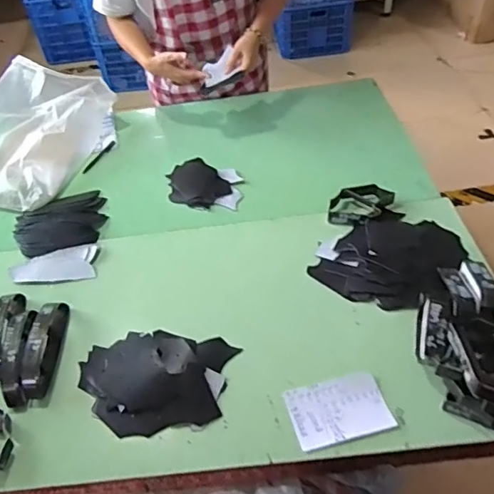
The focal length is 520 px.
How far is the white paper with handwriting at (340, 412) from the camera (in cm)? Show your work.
Edge pixels: (291, 424), (384, 397)
Physical size ≈ 15.7 cm
Size in the image = √((384 − 291)² + (424 − 397)²) = 97 px
Depth = focal length × physical size / size in the image = 520 × 15.7 / 97 = 84.2 cm
